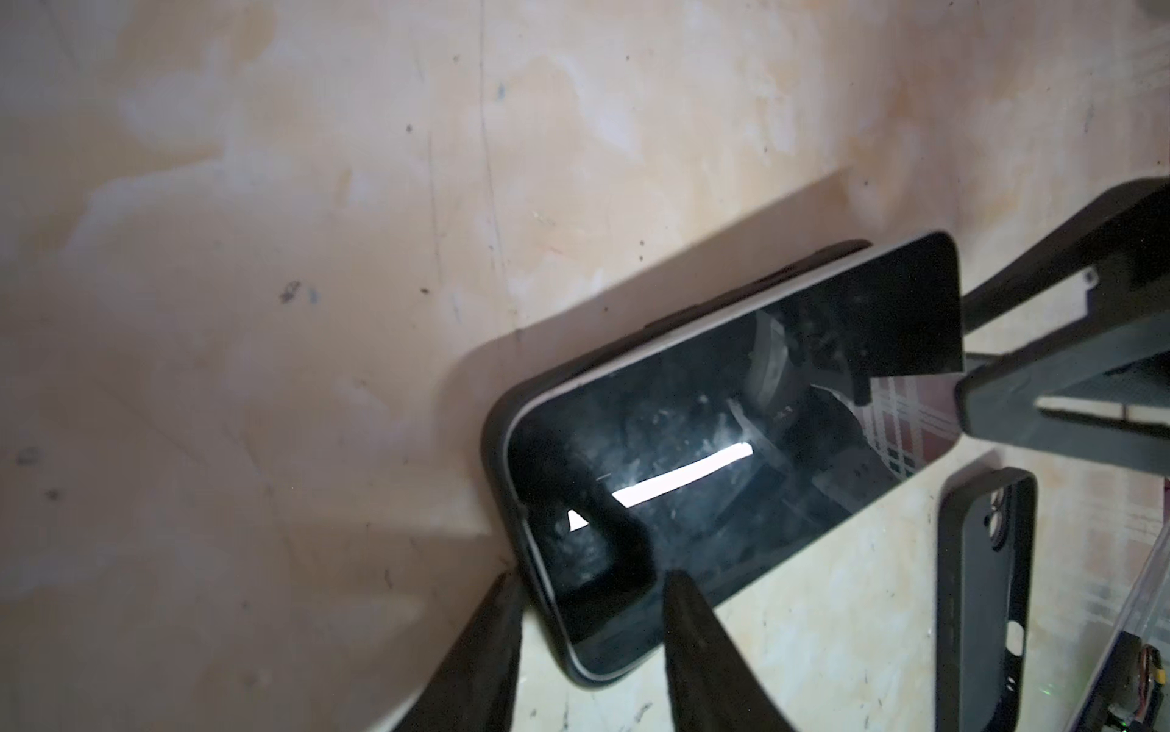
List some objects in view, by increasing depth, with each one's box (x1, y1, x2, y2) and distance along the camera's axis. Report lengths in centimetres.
- black phone case: [481, 240, 872, 687]; 8.7 cm
- black phone case: [936, 468, 1037, 732]; 21.3 cm

